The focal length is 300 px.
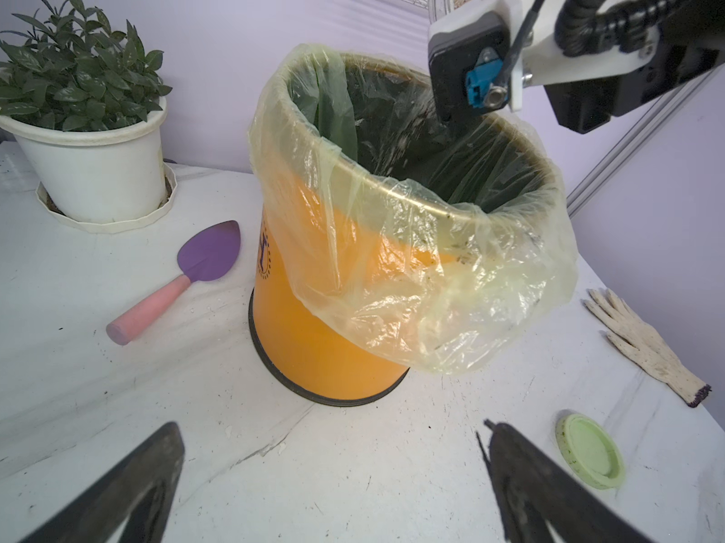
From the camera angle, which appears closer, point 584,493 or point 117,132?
point 584,493

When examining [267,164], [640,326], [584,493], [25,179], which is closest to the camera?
[584,493]

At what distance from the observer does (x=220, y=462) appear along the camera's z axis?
281 mm

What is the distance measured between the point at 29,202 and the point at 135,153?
18.6 centimetres

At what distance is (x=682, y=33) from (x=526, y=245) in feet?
0.326

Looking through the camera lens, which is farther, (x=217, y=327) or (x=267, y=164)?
(x=217, y=327)

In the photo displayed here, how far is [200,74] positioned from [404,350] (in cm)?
50.6

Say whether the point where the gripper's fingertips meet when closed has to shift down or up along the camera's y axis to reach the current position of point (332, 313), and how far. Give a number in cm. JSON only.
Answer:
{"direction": "up", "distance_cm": 2.7}

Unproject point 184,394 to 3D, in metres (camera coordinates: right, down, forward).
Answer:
(-0.184, 0.118, 0.303)

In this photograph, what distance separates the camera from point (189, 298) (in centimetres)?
36.6

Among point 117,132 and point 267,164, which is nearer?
point 267,164

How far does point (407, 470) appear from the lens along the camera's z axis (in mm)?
333

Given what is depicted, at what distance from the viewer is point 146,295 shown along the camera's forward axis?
13.81 inches

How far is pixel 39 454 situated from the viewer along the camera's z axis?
240 mm

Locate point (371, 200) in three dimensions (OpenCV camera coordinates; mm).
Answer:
(4, -35, 160)

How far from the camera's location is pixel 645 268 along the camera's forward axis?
2.223ft

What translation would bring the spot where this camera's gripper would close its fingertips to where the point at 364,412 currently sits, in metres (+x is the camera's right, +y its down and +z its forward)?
(0.008, 0.103, 0.259)

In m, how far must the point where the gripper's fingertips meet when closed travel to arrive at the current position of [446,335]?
0.087

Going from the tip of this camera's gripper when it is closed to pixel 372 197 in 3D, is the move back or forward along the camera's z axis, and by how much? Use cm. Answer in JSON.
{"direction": "forward", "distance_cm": 6.4}

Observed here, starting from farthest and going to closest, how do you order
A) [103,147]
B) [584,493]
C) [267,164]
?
[103,147]
[267,164]
[584,493]

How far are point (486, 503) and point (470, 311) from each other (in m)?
0.289

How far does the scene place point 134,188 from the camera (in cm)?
36.4

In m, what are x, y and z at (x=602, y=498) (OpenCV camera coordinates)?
(0.287, 0.255, 0.391)

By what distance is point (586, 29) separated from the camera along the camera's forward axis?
0.383 feet

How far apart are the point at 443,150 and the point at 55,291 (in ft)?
1.486

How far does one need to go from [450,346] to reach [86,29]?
1.454ft

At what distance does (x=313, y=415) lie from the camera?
0.334 metres
